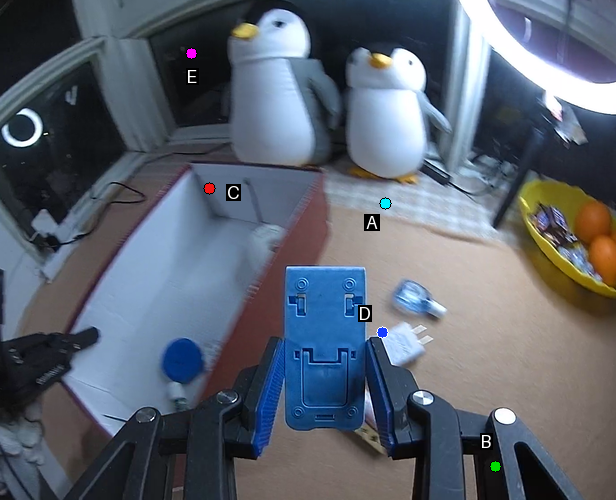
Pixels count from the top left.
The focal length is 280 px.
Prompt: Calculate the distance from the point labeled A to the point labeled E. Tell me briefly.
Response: Roughly 53.5 centimetres in a straight line.

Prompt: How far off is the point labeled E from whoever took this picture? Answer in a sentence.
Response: The point labeled E sits about 46.4 centimetres away.

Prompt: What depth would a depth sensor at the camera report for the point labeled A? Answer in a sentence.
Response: The camera is 38.8 centimetres from the point labeled A.

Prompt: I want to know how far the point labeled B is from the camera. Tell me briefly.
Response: About 4.0 centimetres.

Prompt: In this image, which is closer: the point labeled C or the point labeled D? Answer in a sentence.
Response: The point labeled D is nearer.

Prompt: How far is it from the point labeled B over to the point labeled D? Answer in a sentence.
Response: It's about 23.0 centimetres.

